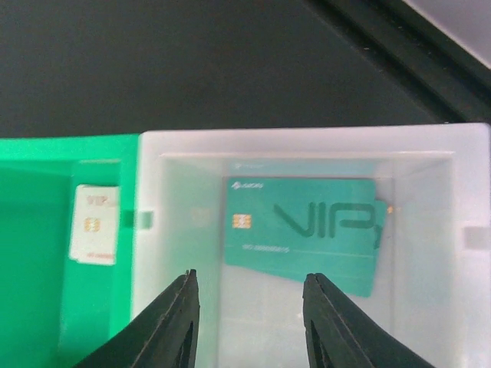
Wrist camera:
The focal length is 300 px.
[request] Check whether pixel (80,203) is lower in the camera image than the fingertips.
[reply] no
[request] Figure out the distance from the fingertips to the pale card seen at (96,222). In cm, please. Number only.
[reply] 15.7
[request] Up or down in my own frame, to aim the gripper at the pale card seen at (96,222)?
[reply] down
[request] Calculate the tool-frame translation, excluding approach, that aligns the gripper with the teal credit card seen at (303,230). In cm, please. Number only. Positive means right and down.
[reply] [3.1, 2.7]
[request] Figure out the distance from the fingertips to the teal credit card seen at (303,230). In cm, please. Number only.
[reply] 8.4
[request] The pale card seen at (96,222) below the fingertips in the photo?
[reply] no
